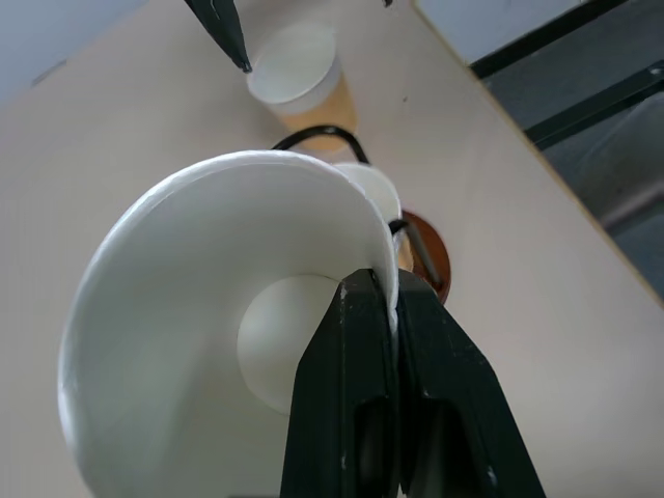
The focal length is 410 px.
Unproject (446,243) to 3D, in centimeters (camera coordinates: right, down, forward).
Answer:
(8.3, -0.6, 29.9)

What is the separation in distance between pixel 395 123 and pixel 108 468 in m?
0.330

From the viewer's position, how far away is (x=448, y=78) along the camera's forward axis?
0.348 m

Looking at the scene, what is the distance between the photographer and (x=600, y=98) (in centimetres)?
89.2

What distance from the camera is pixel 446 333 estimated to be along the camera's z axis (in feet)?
0.220

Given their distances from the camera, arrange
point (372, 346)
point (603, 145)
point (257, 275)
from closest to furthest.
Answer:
point (372, 346) < point (257, 275) < point (603, 145)

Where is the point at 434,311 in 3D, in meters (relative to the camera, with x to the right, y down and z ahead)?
(0.018, 0.010, 0.071)

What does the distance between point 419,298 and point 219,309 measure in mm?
73

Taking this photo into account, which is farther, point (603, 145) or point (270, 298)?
point (603, 145)

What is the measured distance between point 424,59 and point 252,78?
0.520ft

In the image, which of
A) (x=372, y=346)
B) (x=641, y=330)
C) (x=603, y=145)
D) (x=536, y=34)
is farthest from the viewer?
(x=536, y=34)

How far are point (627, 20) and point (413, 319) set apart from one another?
1231 mm

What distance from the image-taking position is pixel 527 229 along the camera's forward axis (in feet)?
0.935

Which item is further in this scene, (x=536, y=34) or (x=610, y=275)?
(x=536, y=34)

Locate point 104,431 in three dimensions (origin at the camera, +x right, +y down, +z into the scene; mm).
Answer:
(-41, 32, 72)

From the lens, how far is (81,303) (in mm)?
71

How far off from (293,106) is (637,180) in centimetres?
34.7

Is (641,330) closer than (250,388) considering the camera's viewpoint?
No

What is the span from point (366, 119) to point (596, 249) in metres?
0.207

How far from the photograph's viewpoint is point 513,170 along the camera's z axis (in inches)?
11.92

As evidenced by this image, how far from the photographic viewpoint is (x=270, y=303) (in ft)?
0.456

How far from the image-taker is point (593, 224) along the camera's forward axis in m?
0.273

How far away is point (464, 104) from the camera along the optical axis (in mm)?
335
